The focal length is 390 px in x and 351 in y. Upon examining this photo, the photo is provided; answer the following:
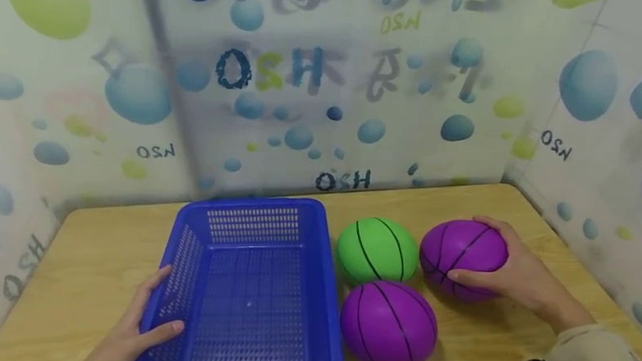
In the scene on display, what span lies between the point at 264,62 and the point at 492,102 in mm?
449

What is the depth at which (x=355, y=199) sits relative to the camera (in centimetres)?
89.4

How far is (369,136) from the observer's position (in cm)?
81.6

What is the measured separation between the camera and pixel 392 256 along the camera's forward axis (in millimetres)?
615

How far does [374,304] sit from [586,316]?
24.3cm

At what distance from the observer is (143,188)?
0.820 m

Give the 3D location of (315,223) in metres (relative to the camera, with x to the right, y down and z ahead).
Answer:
(-0.011, 0.082, 0.684)

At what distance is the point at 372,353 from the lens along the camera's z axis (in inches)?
20.34

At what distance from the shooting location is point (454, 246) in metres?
0.624

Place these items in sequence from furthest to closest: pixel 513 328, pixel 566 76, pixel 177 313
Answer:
pixel 566 76, pixel 513 328, pixel 177 313

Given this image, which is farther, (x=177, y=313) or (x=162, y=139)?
(x=162, y=139)

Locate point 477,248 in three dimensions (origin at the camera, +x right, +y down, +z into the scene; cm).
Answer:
(22.4, 10.9, 61.3)

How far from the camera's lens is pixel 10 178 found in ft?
2.116

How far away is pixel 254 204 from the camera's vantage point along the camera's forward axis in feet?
2.329

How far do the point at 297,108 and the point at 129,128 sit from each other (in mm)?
332

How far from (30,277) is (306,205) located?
1.727ft

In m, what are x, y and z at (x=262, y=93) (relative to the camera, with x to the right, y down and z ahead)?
(-0.112, -0.185, 0.726)

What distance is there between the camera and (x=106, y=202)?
0.827m

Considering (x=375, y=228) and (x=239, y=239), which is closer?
(x=375, y=228)

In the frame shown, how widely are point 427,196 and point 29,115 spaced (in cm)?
83.0

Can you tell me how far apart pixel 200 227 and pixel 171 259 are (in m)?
0.107

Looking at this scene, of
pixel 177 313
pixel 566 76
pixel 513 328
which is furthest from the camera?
pixel 566 76

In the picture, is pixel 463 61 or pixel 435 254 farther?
pixel 463 61
